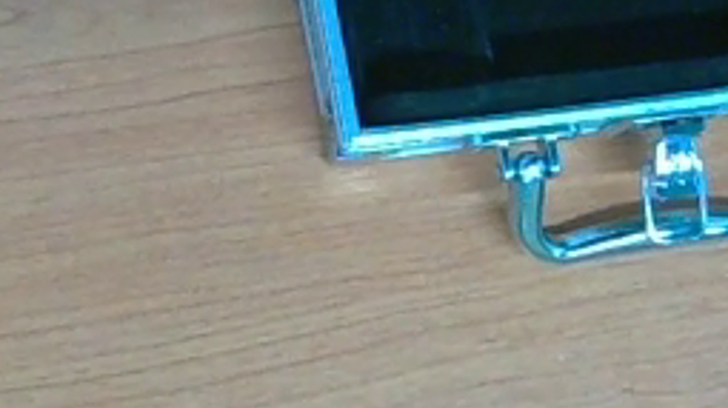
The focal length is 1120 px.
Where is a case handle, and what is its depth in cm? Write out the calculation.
Location: (678, 218)
Endpoints: (672, 124), (690, 243)
Apparent size = √((690 − 672)² + (243 − 124)²) = 120 px
True size ≈ 3.8 cm
Distance from the camera = focal length × true size / apparent size = 1120 × 3.8 / 120 = 35.5 cm
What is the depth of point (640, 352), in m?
0.345
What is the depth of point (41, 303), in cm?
33.3
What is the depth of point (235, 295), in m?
0.339
